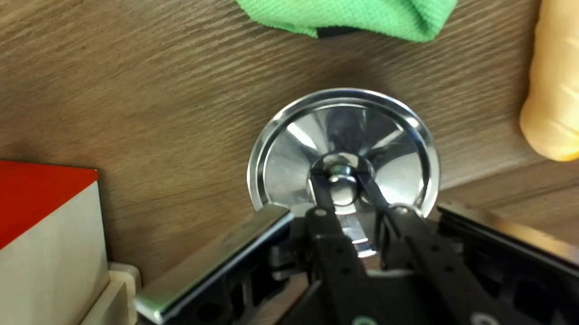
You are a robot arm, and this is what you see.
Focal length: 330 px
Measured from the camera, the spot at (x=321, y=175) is 6.8 inches away.
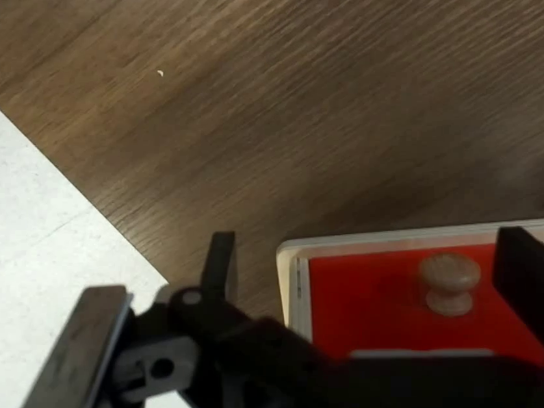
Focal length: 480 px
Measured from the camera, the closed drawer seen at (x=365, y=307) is 7.6 inches away.
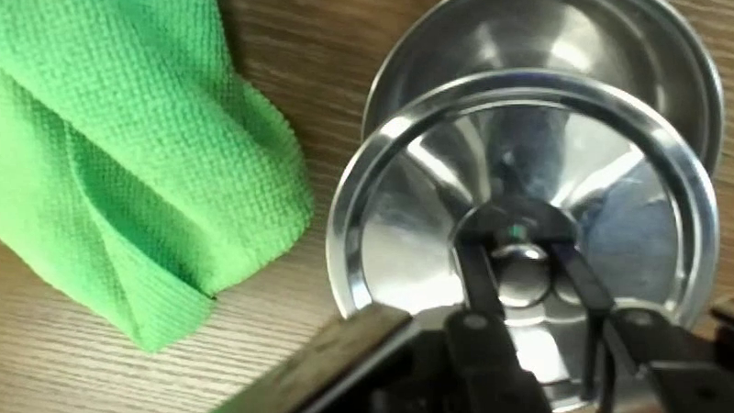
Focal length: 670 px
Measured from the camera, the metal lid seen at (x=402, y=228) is 7.2 inches away.
